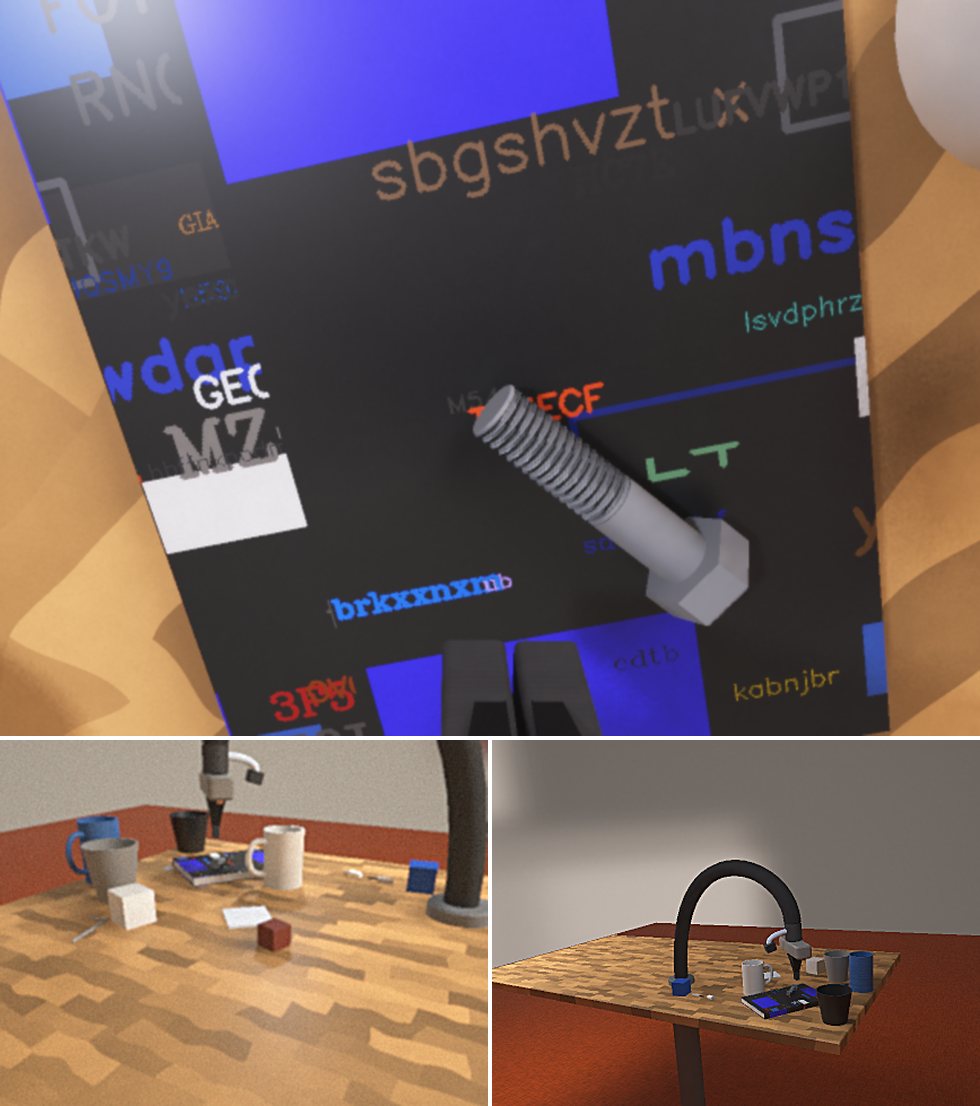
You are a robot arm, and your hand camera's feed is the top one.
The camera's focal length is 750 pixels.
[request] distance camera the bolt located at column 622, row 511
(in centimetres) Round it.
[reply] Approx. 14 cm.
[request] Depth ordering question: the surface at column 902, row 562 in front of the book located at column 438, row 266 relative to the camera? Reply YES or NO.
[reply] NO.
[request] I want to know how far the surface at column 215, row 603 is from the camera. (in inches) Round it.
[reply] Approx. 6 in.
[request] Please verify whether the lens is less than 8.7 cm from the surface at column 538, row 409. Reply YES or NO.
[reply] NO.
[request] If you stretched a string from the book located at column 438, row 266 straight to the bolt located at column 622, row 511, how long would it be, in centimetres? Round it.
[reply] Approx. 6 cm.
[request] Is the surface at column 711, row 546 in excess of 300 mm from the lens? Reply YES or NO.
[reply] NO.
